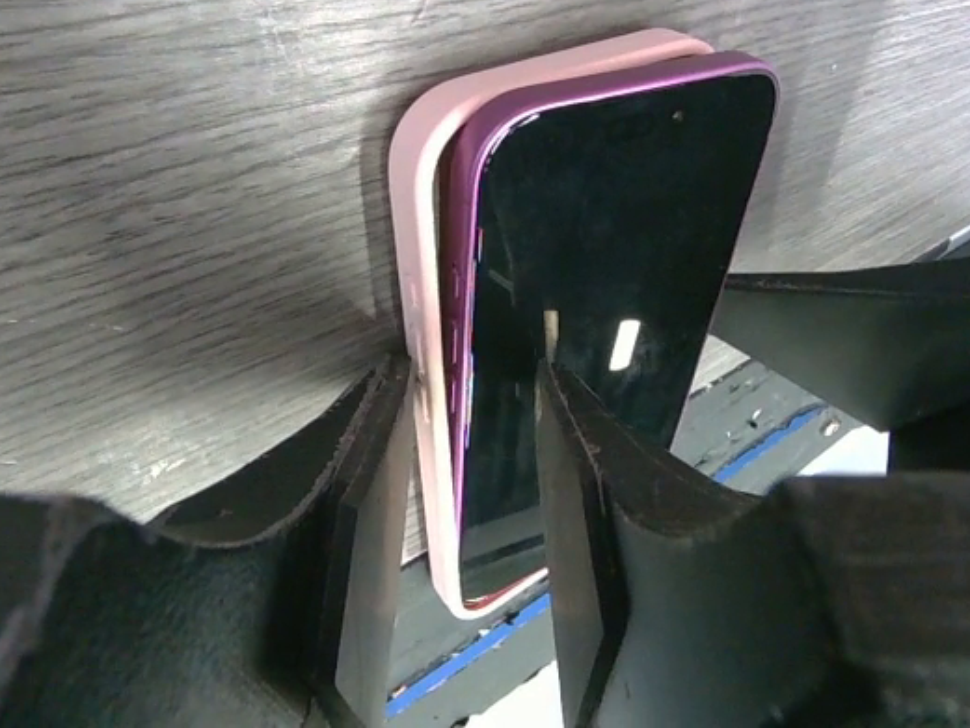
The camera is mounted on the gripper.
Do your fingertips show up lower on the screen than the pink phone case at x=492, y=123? Yes.
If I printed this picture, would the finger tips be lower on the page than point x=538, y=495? No.
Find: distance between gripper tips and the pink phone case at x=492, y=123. 57 millimetres.
